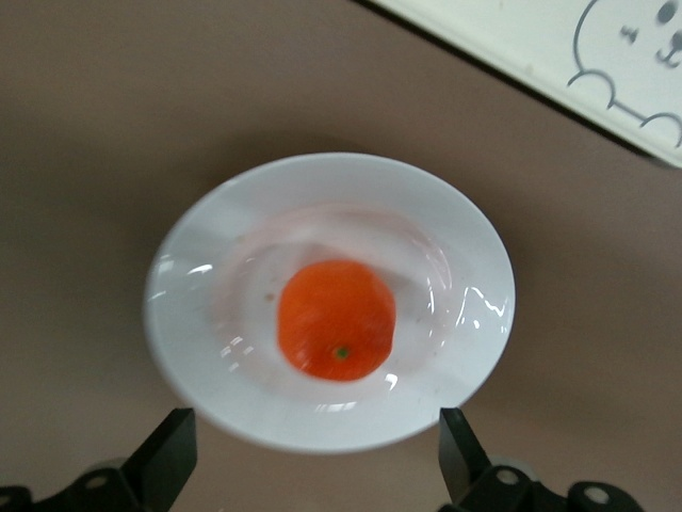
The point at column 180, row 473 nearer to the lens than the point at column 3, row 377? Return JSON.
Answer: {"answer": true}
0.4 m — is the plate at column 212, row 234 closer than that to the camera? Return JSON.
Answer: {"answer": true}
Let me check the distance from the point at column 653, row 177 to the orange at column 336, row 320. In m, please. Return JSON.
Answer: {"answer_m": 0.222}
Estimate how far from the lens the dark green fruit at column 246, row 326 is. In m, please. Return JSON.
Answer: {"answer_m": null}
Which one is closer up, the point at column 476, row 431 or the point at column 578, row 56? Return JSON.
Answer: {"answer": "point at column 578, row 56"}
